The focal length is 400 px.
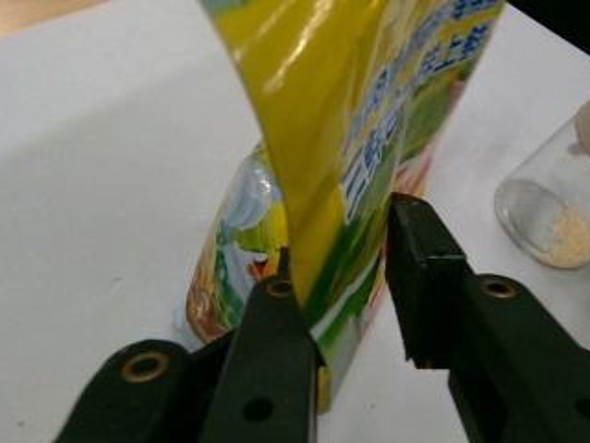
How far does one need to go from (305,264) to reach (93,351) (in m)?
0.146

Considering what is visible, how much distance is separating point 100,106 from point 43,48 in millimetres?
57

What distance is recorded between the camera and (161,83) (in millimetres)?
259

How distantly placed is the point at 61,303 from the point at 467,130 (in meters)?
0.293

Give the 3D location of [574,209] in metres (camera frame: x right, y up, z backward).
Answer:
(0.164, 0.007, -0.221)

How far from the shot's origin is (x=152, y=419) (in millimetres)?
52

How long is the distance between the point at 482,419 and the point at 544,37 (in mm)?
506

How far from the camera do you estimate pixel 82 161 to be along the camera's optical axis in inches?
8.53

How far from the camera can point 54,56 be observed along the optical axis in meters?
0.250

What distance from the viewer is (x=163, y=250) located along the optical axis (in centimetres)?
20.1

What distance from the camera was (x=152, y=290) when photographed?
0.190 m

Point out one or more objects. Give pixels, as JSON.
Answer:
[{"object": "pouch", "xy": [349, 111]}]

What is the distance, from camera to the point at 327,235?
6.2 cm

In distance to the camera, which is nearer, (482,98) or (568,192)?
(568,192)

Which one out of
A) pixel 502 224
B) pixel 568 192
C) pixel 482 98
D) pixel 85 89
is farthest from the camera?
pixel 482 98

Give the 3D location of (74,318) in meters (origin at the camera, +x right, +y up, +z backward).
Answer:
(-0.093, -0.041, -0.176)

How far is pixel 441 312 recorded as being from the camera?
0.077 meters

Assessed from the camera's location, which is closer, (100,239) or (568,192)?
(100,239)
